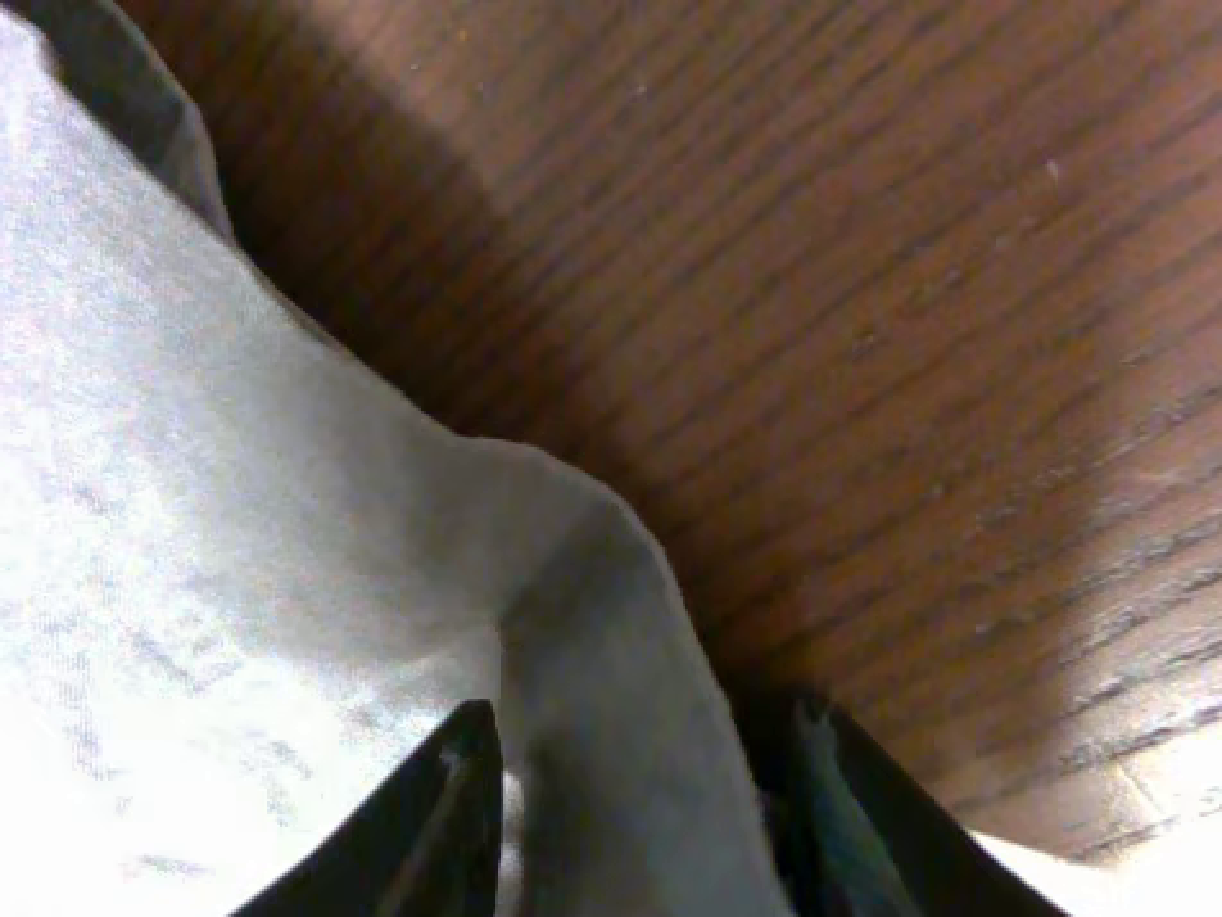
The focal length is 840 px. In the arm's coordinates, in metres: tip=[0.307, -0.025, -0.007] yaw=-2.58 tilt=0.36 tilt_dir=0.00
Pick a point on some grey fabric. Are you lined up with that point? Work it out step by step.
Grey fabric: at (188, 568)
Spot straight below the gripper: (637, 764)
Offset right in the picture ≈ -0.062 m
Offset up in the picture ≈ 0.016 m
Picture right, in the arm's axes = (cos(yaw), sin(yaw)) = (cos(-2.58), sin(-2.58)) = (-0.846, -0.533)
Picture up, in the arm's axes = (-sin(yaw), cos(yaw)) = (0.533, -0.846)
Move = offset right × picture right + offset up × picture up = -0.062 × (-0.846, -0.533) + 0.016 × (0.533, -0.846) = (0.061, 0.020) m
Target = tip + move = (0.307, -0.025) + (0.061, 0.020) = (0.368, -0.005) m
Length of the move = √(0.061² + 0.020²) = 0.064 m
Lined up (within 0.02 m)? 0.064 ≥ 0.02, so no
